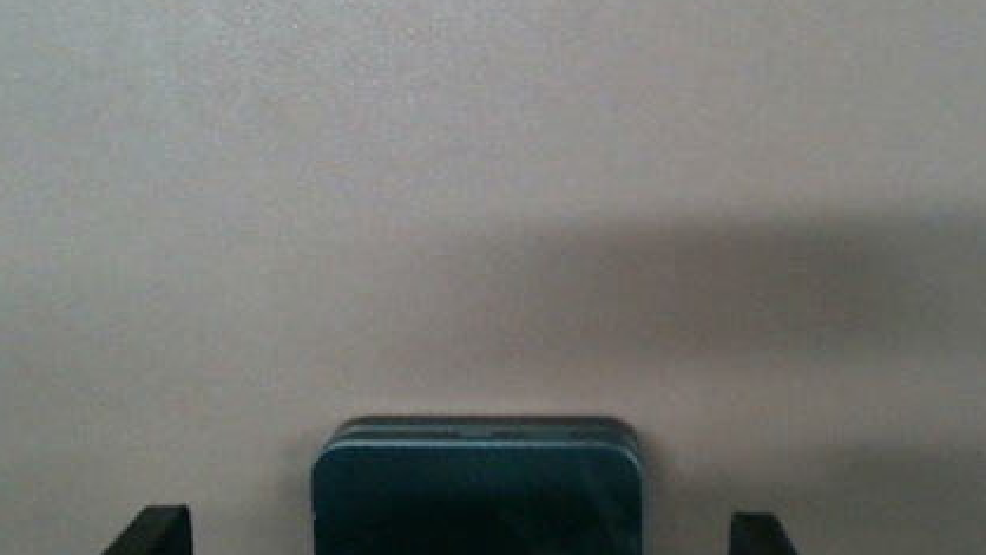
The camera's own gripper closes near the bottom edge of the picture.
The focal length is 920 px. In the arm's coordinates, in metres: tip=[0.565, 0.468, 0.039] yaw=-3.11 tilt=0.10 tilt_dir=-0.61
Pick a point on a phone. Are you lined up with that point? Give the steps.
Phone: at (480, 542)
Going straight down, the gripper lands at: (489, 476)
Gap right in the picture ~ -0.002 m
Gap up in the picture ~ -0.014 m
Picture right, in the arm's axes = (cos(yaw), sin(yaw)) = (cos(-3.11), sin(-3.11)) = (-1.000, -0.032)
Picture up, in the arm's axes = (-sin(yaw), cos(yaw)) = (0.032, -1.000)
Move = gap right * picture right + gap up * picture up = -0.002 * (-1.000, -0.032) + (-0.014) * (0.032, -1.000) = (0.002, 0.014) m
Target = tip + move = (0.565, 0.468) + (0.002, 0.014) = (0.567, 0.482) m
Distance to move = sqrt(0.002**2 + 0.014**2) = 0.014 m
Lined up (within 0.02 m)? 0.014 < 0.02, so yes
